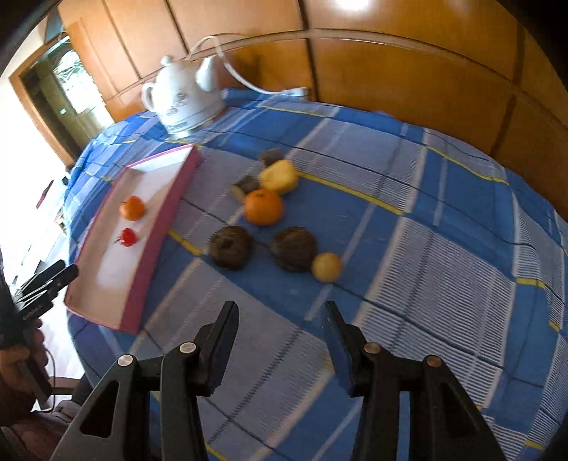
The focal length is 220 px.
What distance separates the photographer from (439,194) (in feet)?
0.711

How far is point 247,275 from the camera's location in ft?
0.703

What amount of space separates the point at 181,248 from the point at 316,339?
0.603 feet

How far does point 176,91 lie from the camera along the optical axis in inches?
12.52

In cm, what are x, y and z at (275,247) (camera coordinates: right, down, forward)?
(-0.4, 0.0, 20.2)

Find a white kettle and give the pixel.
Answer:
(185, 98)

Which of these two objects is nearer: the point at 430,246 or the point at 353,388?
the point at 353,388

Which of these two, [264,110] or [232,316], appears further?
[264,110]

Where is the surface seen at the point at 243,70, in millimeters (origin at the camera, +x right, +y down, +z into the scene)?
(-90, -443, 408)

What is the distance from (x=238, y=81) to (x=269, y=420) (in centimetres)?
66.3

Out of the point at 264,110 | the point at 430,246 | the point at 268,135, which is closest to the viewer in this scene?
the point at 430,246

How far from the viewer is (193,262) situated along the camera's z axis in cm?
23.3

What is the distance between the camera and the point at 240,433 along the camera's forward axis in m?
0.135

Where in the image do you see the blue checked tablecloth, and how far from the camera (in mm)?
[426, 248], 191 mm

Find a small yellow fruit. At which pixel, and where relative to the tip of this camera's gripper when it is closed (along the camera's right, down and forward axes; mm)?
[327,267], offset (40, -19, 55)

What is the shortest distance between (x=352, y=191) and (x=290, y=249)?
0.112m

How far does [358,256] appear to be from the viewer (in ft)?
0.668

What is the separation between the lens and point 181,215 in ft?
0.896

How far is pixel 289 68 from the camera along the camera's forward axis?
356 millimetres

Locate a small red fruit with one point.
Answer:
[129, 237]

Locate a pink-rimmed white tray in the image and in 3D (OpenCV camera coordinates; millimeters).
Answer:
(156, 234), at (-152, -16, 239)

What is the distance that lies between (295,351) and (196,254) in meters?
0.150
